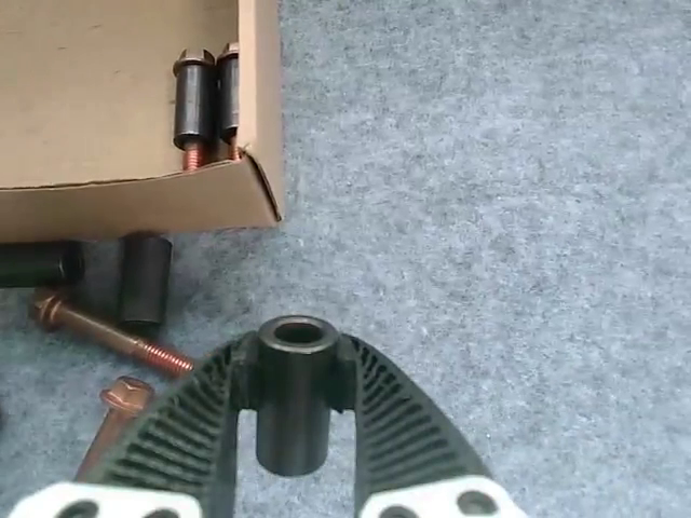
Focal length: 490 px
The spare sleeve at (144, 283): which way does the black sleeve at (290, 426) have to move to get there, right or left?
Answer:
left
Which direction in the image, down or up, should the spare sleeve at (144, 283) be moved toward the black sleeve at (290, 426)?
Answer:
down
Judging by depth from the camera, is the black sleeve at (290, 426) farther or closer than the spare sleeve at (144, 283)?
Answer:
closer
